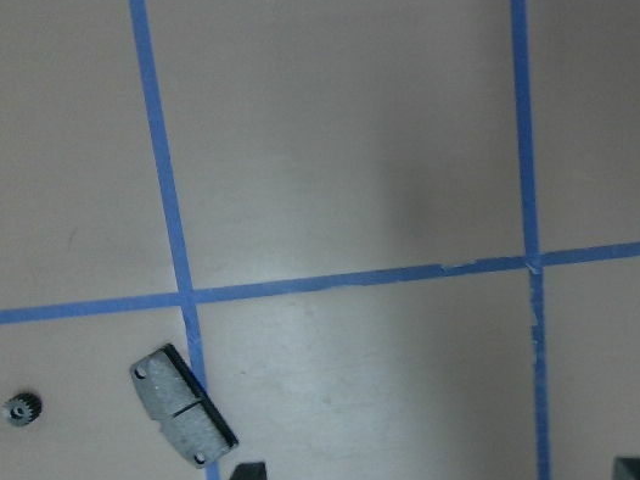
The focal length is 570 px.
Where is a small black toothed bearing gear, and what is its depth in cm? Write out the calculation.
Pixel: (22, 409)
Edges: (14, 396), (31, 422)
Apparent size = sqrt((31 - 14)^2 + (422 - 396)^2) = 31 px
Physical size ≈ 2.2 cm
Distance from the camera = focal length * physical size / apparent size = 570 * 2.2 / 31 = 40.5 cm
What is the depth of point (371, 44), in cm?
36.5
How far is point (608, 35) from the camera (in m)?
0.367
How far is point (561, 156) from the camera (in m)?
0.385
